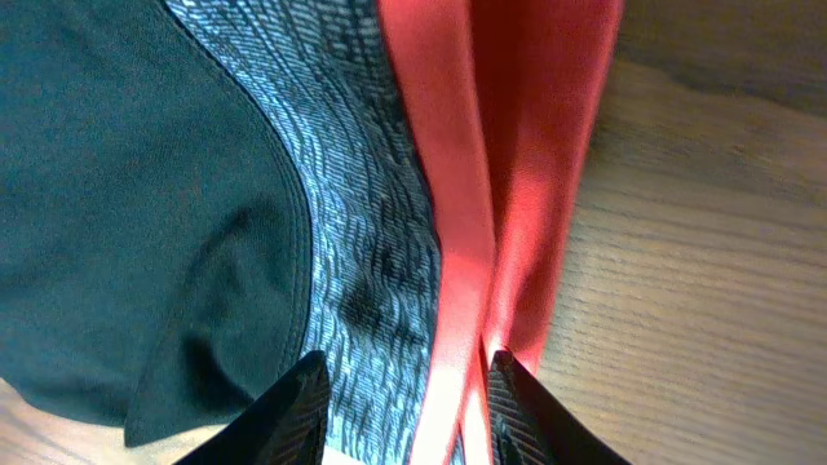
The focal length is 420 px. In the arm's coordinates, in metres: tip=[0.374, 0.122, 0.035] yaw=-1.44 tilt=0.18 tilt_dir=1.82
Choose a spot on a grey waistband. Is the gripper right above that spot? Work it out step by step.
Grey waistband: at (375, 221)
Where the gripper would land: (431, 294)
Gap right in the image ≈ -0.020 m
Gap up in the image ≈ 0.019 m
Image right, in the arm's axes = (cos(yaw), sin(yaw)) = (cos(-1.44), sin(-1.44)) = (0.130, -0.991)
Image up, in the arm's axes = (-sin(yaw), cos(yaw)) = (0.991, 0.130)
Move = gap right × image right + gap up × image up = -0.020 × (0.130, -0.991) + 0.019 × (0.991, 0.130) = (0.016, 0.022) m
Target = tip + move = (0.374, 0.122) + (0.016, 0.022) = (0.390, 0.144) m
Distance to move = √(0.016² + 0.022²) = 0.027 m
Lined up (within 0.02 m)? 0.027 ≥ 0.02, so no
